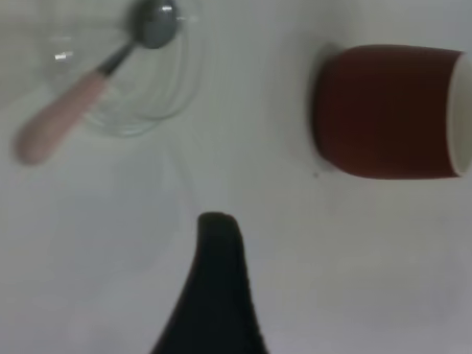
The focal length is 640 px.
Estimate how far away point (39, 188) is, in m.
0.259
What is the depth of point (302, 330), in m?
0.437
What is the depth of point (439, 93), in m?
0.387
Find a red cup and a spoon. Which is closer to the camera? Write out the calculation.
Red cup: at (394, 115), depth ≈ 40.0 cm
Spoon: at (152, 21), depth ≈ 30.6 cm
Depths: 30.6 < 40.0
Answer: spoon
